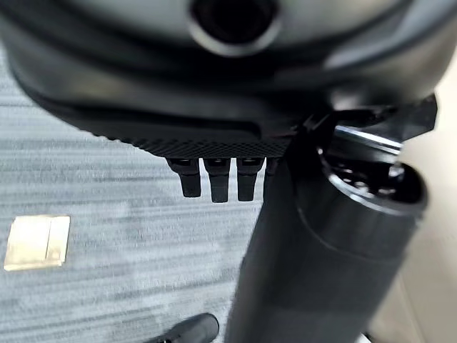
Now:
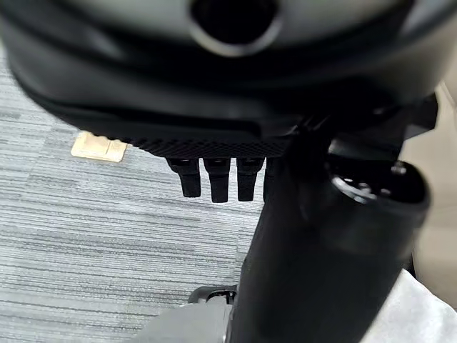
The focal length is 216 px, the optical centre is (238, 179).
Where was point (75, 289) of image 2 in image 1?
out of view
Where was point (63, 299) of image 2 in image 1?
out of view
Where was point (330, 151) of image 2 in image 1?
moved
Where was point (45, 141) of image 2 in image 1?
out of view
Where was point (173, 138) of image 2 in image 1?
on the gripper
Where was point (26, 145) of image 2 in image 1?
out of view
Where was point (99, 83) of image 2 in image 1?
on the gripper
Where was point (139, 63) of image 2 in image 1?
on the gripper
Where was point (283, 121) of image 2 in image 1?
on the gripper
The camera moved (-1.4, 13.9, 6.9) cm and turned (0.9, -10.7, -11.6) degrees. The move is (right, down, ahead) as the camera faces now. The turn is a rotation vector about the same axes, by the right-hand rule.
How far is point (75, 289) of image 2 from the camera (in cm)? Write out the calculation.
In image 1: out of view, so can't triangulate
Depth ~ 57.0 cm
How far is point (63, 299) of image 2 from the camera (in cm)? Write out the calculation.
In image 1: out of view, so can't triangulate
Depth ~ 56.0 cm
